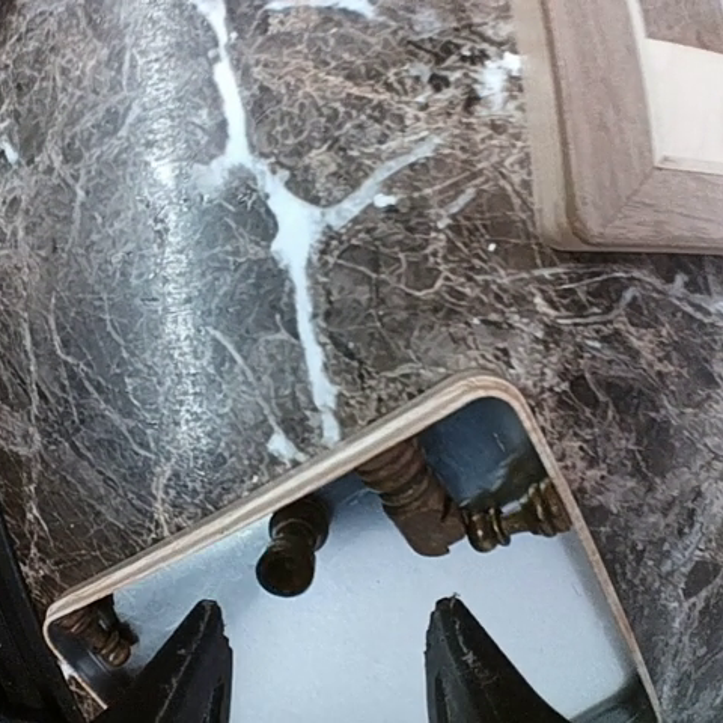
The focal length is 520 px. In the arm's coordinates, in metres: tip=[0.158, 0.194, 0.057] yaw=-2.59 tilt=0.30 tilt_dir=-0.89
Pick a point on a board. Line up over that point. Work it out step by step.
Board: at (657, 157)
Where the gripper would land: (334, 529)
Gap right in the image ≈ 0.075 m
Gap up in the image ≈ 0.097 m
Image right, in the arm's axes = (cos(yaw), sin(yaw)) = (cos(-2.59), sin(-2.59)) = (-0.852, -0.524)
Image up, in the arm's axes = (-sin(yaw), cos(yaw)) = (0.524, -0.852)
Move = gap right · image right + gap up · image up = 0.075 · (-0.852, -0.524) + 0.097 · (0.524, -0.852) = (-0.013, -0.122) m
New position = tip + move = (0.158, 0.194) + (-0.013, -0.122) = (0.145, 0.072) m
Distance to move = √((-0.013)² + (-0.122)²) = 0.123 m
Lined up already (within 0.02 m)? 0.123 ≥ 0.02, so no
